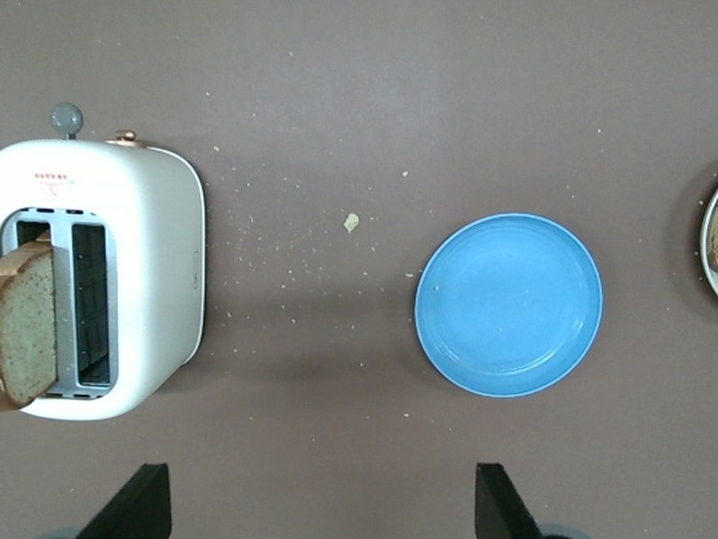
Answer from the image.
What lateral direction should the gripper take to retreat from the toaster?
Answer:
Right
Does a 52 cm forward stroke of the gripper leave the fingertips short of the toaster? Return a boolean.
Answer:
False
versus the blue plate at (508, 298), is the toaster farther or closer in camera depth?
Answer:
Closer
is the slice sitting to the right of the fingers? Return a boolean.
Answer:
False
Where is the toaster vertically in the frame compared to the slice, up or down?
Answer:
Up
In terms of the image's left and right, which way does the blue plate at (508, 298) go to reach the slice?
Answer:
Left
